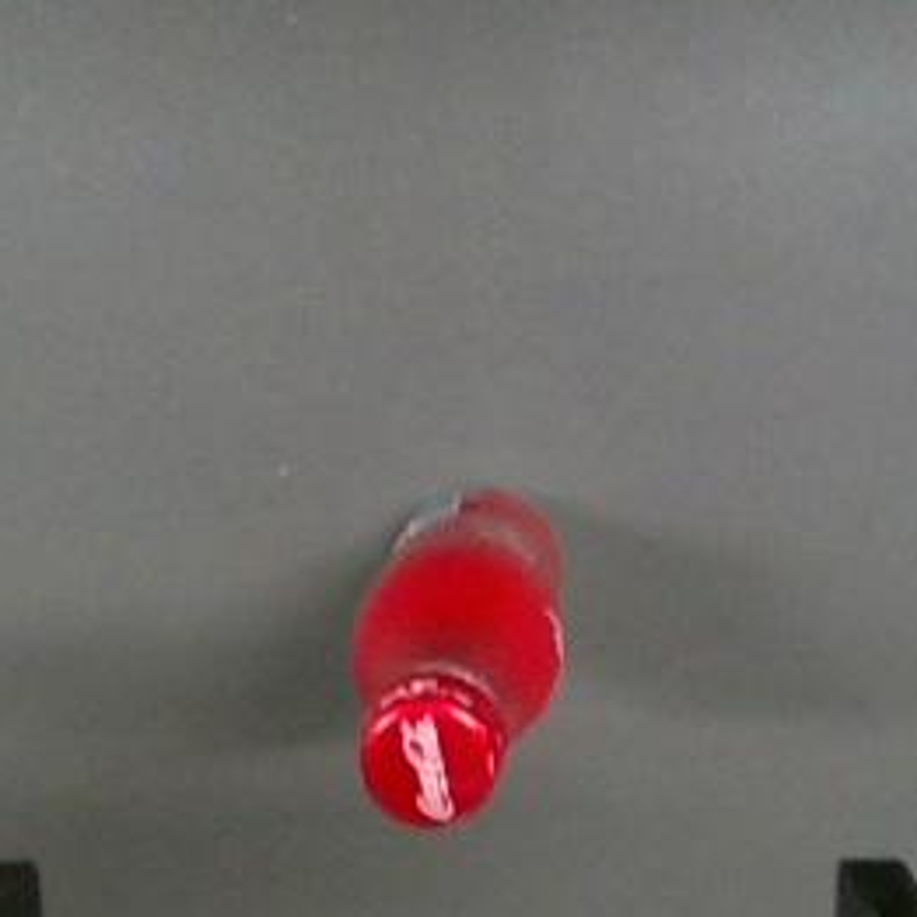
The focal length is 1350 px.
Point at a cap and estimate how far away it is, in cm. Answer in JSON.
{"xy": [435, 736], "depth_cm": 25.5}
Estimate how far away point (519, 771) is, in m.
0.445
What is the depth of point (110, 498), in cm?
43.7
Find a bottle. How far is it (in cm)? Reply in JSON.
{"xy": [460, 631], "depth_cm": 29.1}
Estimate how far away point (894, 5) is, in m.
0.423
